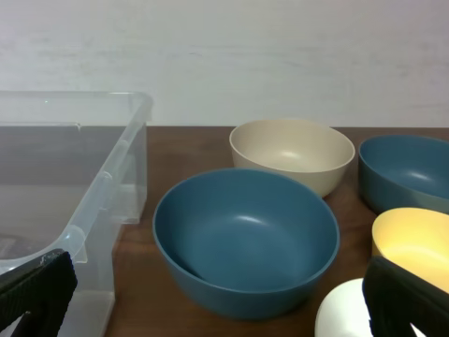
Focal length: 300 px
- fingertips—the white bowl at <295, 148> distance?
- Approximately 418mm
- Am I closer to the yellow cup or to the container at <33, 183>?
- The yellow cup
- how far till the fingertips are even with the dark blue bowl at <421, 172>
- Approximately 319mm
- What lateral correction lines the TCP up with the dark blue bowl at <421, 172>?
- 294mm to the right
